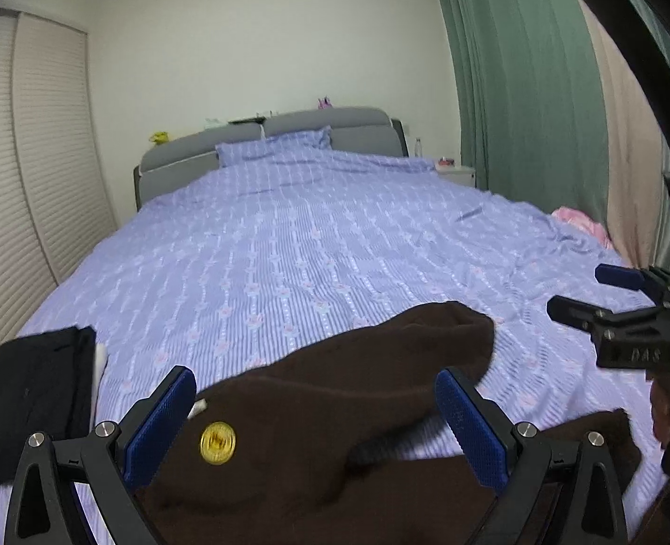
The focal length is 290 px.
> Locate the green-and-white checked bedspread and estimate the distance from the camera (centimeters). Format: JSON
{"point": null, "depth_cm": null}
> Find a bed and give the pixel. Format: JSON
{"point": [299, 248]}
